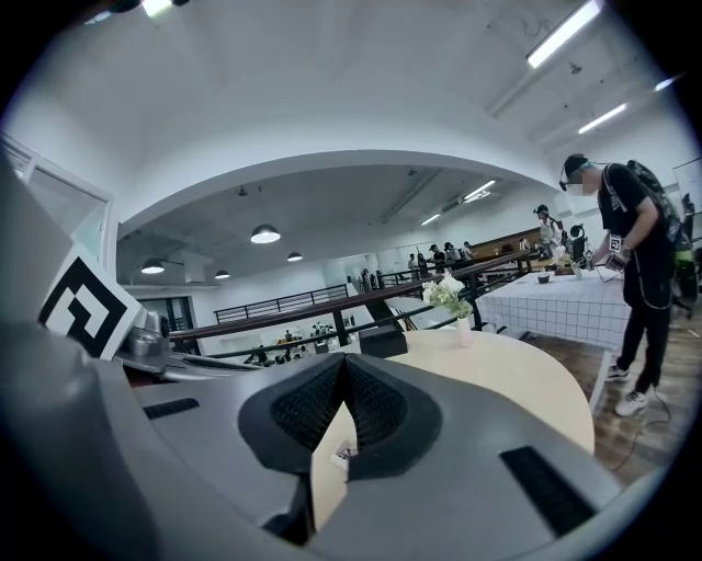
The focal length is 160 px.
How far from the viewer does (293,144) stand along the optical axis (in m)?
1.036

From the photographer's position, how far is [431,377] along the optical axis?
0.221ft

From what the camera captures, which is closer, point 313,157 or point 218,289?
point 313,157

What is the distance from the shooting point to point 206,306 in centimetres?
463.0

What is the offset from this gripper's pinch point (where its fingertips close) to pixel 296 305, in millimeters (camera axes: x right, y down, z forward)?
(-1662, 901, 5043)

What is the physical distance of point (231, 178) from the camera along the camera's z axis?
101.7 cm

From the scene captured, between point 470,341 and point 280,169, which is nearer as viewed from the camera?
point 470,341

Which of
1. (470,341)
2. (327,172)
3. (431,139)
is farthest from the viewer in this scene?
(327,172)

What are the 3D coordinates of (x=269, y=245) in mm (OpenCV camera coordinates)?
(-2510, -936, 4916)

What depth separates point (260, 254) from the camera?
4.877 meters

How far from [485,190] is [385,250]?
3.551 meters

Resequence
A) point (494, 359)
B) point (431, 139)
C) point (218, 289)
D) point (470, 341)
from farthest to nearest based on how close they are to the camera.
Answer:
point (218, 289)
point (431, 139)
point (470, 341)
point (494, 359)

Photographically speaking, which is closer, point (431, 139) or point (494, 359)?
point (494, 359)

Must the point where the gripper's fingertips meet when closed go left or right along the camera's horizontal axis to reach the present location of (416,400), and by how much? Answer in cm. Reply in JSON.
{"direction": "right", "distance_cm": 3.3}

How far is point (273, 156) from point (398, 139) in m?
1.063

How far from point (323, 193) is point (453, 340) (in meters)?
3.898

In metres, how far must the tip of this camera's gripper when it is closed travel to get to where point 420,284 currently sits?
1.198

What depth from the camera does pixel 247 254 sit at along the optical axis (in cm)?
481.2

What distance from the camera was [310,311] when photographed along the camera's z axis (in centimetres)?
105.1

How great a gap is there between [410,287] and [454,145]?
1649mm

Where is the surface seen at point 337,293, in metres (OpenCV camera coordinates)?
(-0.376, 0.580, 5.419)

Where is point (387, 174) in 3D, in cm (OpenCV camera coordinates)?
(89.4, -231.2, 340.8)

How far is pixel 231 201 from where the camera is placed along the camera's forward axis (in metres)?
2.881

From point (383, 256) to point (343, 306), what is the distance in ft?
14.859

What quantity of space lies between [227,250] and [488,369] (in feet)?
20.500

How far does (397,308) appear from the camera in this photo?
4.872 meters

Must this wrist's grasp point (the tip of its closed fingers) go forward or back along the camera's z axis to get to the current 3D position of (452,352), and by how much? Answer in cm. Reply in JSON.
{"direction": "forward", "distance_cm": 44.5}
